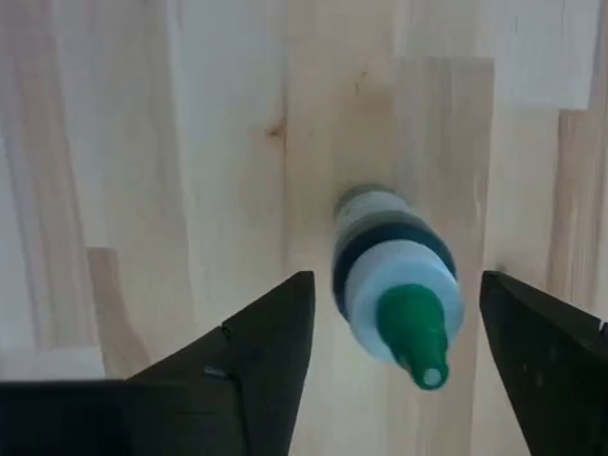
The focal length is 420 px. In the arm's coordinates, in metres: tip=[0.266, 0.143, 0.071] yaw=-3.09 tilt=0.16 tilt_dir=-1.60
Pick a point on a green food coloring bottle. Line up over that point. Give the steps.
Green food coloring bottle: at (391, 288)
Where the gripper would land: (408, 293)
Gap right in the image ≈ -0.006 m
Gap up in the image ≈ 0.006 m
Image right, in the arm's axes = (cos(yaw), sin(yaw)) = (cos(-3.09), sin(-3.09)) = (-0.999, -0.052)
Image up, in the arm's axes = (-sin(yaw), cos(yaw)) = (0.052, -0.999)
Move = gap right × image right + gap up × image up = -0.006 × (-0.999, -0.052) + 0.006 × (0.052, -0.999) = (0.006, -0.006) m
Goal = tip + move = (0.266, 0.143) + (0.006, -0.006) = (0.272, 0.137) m
Length of the move = √(0.006² + (-0.006)²) = 0.008 m
Lined up before the move (within 0.02 m)? 0.008 < 0.02, so yes
